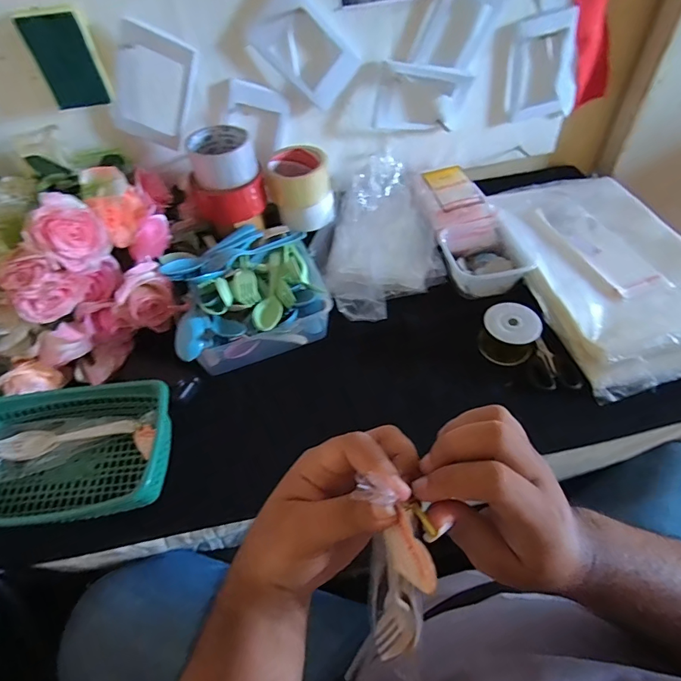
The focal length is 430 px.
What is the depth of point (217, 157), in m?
0.578
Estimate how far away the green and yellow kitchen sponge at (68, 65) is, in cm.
53.3
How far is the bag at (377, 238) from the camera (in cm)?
66.1
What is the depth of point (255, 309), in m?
0.550
